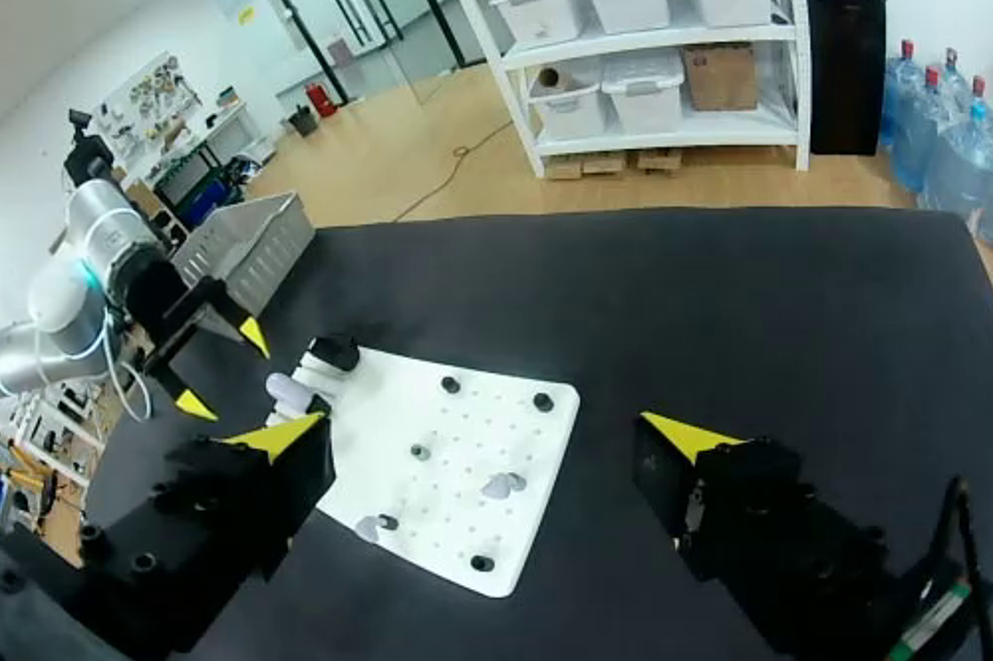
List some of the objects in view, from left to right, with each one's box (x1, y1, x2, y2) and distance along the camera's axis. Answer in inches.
gray plastic basket: [173, 193, 314, 316]; 20.1 in
white pegboard: [318, 347, 580, 597]; 11.0 in
white metal shelf: [502, 8, 796, 69]; 43.8 in
white storage bin: [528, 62, 608, 139]; 61.0 in
white metal shelf: [536, 99, 798, 157]; 51.8 in
cardboard box: [544, 157, 582, 181]; 71.5 in
cardboard box: [582, 151, 628, 175]; 66.2 in
white storage bin: [602, 50, 685, 135]; 54.1 in
cardboard box: [636, 147, 681, 173]; 62.6 in
cardboard box: [683, 44, 757, 111]; 52.3 in

